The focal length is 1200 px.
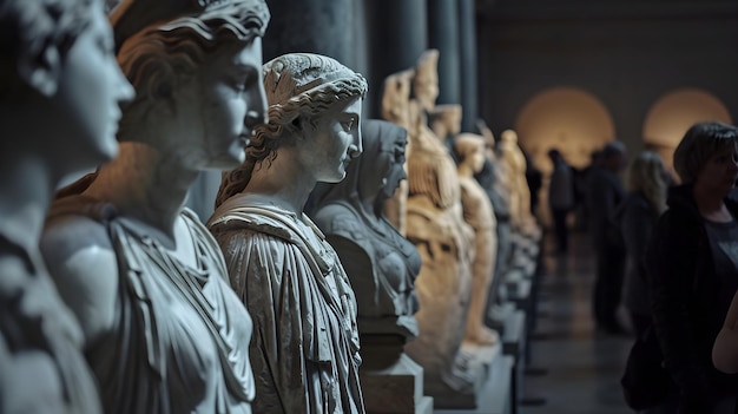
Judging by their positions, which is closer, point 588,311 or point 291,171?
point 291,171

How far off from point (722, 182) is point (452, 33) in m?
9.78

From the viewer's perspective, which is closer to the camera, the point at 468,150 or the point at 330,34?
the point at 330,34

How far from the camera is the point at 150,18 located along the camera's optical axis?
2209 millimetres

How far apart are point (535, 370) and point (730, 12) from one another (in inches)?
762

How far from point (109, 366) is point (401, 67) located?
8.22 m

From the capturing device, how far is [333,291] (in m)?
3.16

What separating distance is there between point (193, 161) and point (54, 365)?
2.28 feet

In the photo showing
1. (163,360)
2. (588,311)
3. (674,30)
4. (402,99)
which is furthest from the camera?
(674,30)

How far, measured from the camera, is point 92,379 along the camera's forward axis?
185 centimetres

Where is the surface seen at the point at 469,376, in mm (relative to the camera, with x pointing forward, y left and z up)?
(6945, -583, -981)

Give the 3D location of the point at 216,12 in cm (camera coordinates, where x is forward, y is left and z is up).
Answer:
(220, 28, 36)

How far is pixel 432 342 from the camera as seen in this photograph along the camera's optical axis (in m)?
6.83

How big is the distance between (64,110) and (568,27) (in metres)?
28.2

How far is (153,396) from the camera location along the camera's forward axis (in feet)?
6.78

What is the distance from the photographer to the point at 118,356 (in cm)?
204

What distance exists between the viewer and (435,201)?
7.26 m

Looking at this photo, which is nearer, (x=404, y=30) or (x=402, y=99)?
(x=402, y=99)

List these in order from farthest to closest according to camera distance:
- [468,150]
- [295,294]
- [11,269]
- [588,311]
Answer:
[588,311] > [468,150] > [295,294] > [11,269]

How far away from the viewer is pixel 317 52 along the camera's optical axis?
17.1ft

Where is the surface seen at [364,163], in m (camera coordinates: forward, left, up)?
(4.79, 0.02, 0.17)

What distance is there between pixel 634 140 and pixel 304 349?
86.6 ft

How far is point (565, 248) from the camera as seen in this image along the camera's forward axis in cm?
2283
